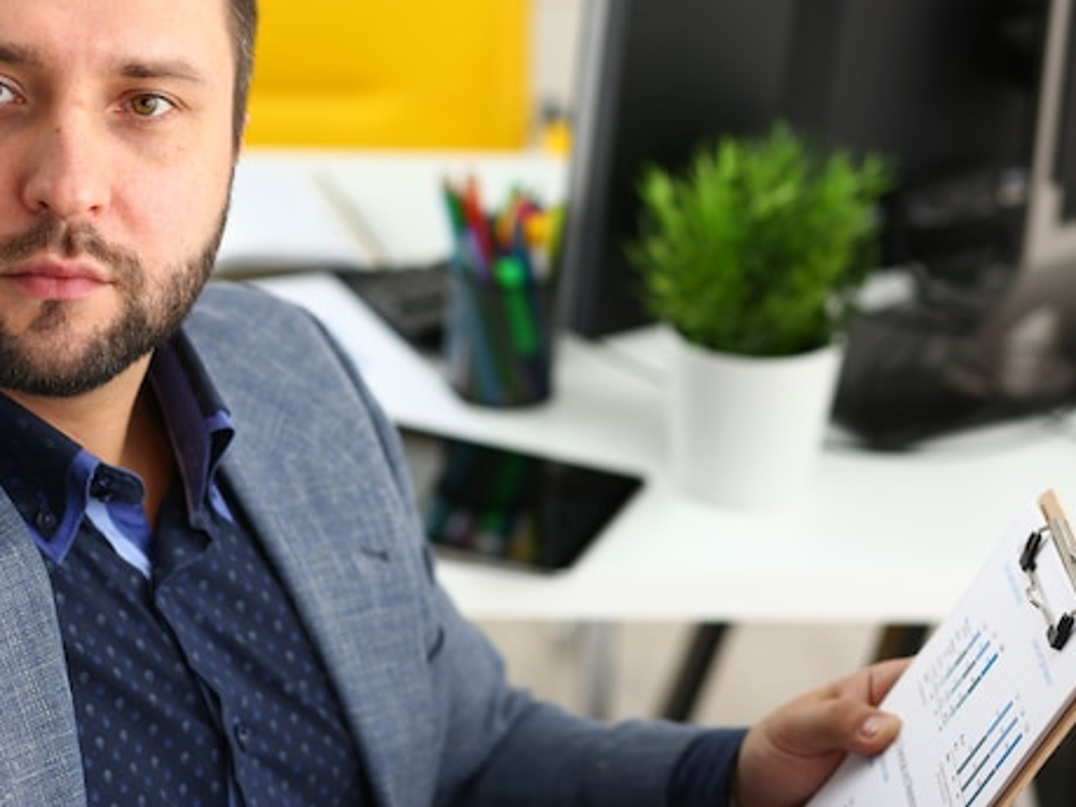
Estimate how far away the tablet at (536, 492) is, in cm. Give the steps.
Endpoints: (401, 434), (641, 485)
Physical size ≈ 19.8 cm
Apparent size = √((641 - 401)² + (485 - 434)²) = 245 px
Focal length ≈ 1950 px
Depth = focal length · physical size / apparent size = 1950 · 19.8 / 245 = 157.6 cm
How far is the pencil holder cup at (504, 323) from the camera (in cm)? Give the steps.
Endpoints: (494, 279), (494, 406)
Physical size ≈ 11.3 cm
Apparent size = 406 - 279 = 127 px
Depth = focal length · physical size / apparent size = 1950 · 11.3 / 127 = 173.5 cm
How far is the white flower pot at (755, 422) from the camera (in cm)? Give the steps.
Endpoints: (758, 358), (758, 512)
Physical size ≈ 12.5 cm
Apparent size = 512 - 358 = 154 px
Depth = focal length · physical size / apparent size = 1950 · 12.5 / 154 = 158.3 cm
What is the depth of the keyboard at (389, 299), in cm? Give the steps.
Endpoints: (336, 274), (449, 274)
Physical size ≈ 11.2 cm
Apparent size = 449 - 336 = 113 px
Depth = focal length · physical size / apparent size = 1950 · 11.2 / 113 = 193.3 cm
